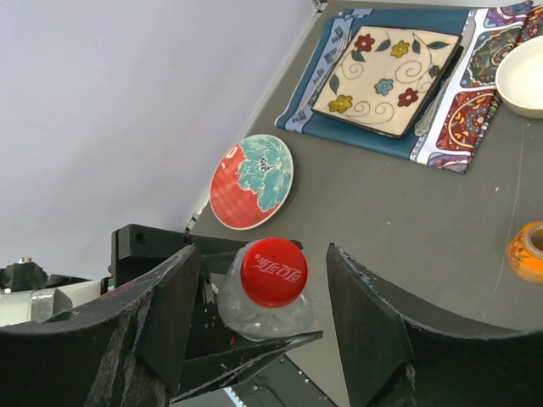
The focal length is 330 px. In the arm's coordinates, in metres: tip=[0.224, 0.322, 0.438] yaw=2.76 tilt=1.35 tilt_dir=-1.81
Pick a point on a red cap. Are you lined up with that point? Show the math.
Red cap: at (274, 264)
Spot straight below the gripper: (263, 251)
Offset right in the image ≈ 0.005 m
Offset up in the image ≈ -0.007 m
Image right, in the arm's axes = (cos(yaw), sin(yaw)) = (cos(2.76), sin(2.76)) = (-0.928, 0.372)
Image up, in the arm's axes = (-sin(yaw), cos(yaw)) = (-0.372, -0.928)
Move = offset right × image right + offset up × image up = 0.005 × (-0.928, 0.372) + (-0.007) × (-0.372, -0.928) = (-0.002, 0.008) m
Goal = tip + move = (0.224, 0.322) + (-0.002, 0.008) = (0.222, 0.330) m
Distance to move = √((-0.002)² + 0.008²) = 0.008 m
Lined up (within 0.02 m)? 0.008 < 0.02, so yes
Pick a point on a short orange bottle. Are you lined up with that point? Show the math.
Short orange bottle: at (524, 249)
Spot straight below the gripper: (263, 251)
Offset right in the image ≈ 0.135 m
Offset up in the image ≈ 0.066 m
Image right, in the arm's axes = (cos(yaw), sin(yaw)) = (cos(2.76), sin(2.76)) = (-0.928, 0.372)
Image up, in the arm's axes = (-sin(yaw), cos(yaw)) = (-0.372, -0.928)
Move = offset right × image right + offset up × image up = 0.135 × (-0.928, 0.372) + 0.066 × (-0.372, -0.928) = (-0.150, -0.011) m
Goal = tip + move = (0.224, 0.322) + (-0.150, -0.011) = (0.074, 0.311) m
Distance to move = √((-0.150)² + (-0.011)²) = 0.150 m
Lined up (within 0.02 m)? 0.150 ≥ 0.02, so no
